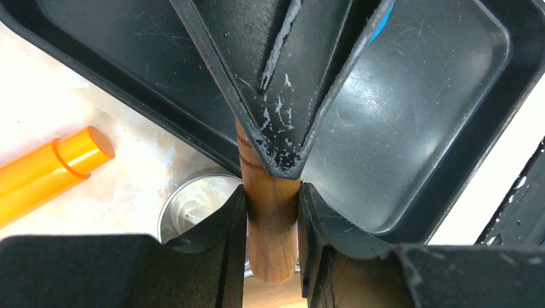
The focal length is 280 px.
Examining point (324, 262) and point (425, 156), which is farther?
point (425, 156)

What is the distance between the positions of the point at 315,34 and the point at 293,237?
0.098 m

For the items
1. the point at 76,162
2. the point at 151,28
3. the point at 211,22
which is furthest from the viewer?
the point at 151,28

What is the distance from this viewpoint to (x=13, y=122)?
0.585ft

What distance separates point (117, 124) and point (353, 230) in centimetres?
17.4

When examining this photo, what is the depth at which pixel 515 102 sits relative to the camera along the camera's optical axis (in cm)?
22.1

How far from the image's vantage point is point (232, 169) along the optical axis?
0.184 metres

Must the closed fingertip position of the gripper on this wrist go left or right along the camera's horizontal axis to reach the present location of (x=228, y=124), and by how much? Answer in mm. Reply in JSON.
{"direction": "left", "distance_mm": 36}

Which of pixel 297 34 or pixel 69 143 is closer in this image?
pixel 297 34

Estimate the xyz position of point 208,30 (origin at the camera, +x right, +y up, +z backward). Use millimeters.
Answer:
(-18, 32, -72)

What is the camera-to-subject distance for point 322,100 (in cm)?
9.0

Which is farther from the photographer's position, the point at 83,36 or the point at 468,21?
the point at 468,21

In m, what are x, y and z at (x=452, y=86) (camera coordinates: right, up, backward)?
(0.150, 0.058, -0.234)

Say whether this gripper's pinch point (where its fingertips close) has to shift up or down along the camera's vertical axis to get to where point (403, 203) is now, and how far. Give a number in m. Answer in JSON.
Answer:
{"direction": "down", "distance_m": 0.023}

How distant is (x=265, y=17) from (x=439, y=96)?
213mm

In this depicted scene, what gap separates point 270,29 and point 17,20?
0.549 feet

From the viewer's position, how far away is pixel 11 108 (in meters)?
0.177

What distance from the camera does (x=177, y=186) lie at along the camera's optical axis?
8.00 inches

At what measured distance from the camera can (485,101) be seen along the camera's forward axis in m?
0.238

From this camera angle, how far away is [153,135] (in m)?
0.196

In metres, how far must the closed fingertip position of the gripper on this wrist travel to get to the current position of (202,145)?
0.063

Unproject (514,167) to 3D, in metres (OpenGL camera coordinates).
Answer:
(0.224, -0.012, -0.259)

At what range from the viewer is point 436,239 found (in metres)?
0.253

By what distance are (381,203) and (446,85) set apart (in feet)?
0.373

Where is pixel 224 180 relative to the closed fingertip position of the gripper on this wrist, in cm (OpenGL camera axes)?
(-3.7, 0.0, -4.9)

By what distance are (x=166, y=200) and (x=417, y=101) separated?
209 mm

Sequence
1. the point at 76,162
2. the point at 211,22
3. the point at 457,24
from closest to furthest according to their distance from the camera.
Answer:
the point at 211,22
the point at 76,162
the point at 457,24
